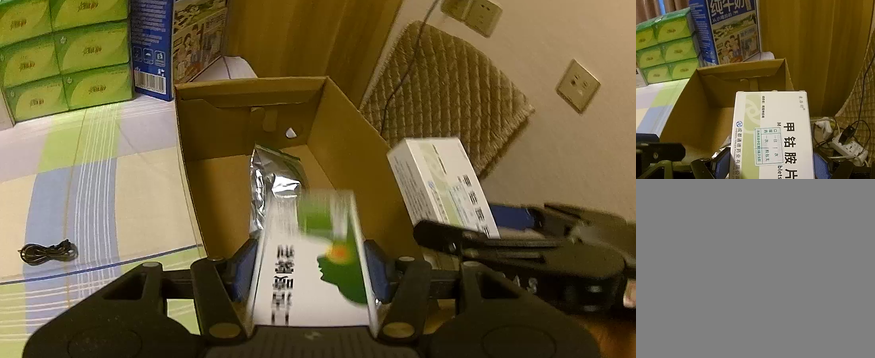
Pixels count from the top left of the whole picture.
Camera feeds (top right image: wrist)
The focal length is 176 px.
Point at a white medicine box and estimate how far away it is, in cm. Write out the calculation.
Position in the image: (772, 135)
Edge pixels: (731, 146), (812, 148)
Apparent size = sqrt((812 - 731)^2 + (148 - 146)^2) = 81 px
Actual size: about 5.9 cm
Distance = focal length * actual size / apparent size = 176 * 5.9 / 81 = 12.8 cm
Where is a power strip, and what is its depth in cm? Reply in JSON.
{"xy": [847, 146], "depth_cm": 63.7}
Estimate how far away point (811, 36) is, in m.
0.701
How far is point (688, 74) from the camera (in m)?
0.593
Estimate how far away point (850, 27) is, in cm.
68.0
